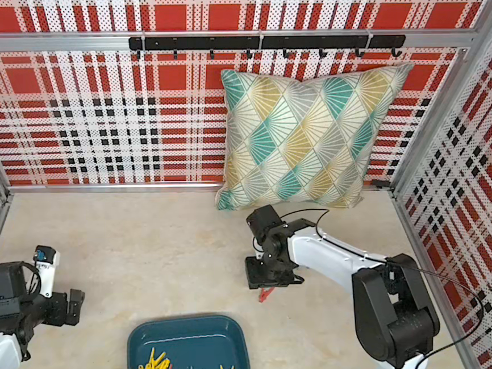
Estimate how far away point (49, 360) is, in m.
0.914
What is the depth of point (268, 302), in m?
1.004
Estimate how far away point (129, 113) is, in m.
1.105
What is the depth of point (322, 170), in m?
1.027
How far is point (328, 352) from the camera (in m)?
0.913
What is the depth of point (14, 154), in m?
1.204
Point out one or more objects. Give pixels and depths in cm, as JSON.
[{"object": "teal plastic storage box", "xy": [220, 339], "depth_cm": 93.3}, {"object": "geometric patterned pillow", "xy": [308, 141], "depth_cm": 95.6}]
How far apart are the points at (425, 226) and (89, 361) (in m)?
0.956
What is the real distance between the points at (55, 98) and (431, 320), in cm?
94.1
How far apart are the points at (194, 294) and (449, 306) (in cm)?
64.3
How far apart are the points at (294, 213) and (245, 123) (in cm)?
23.5
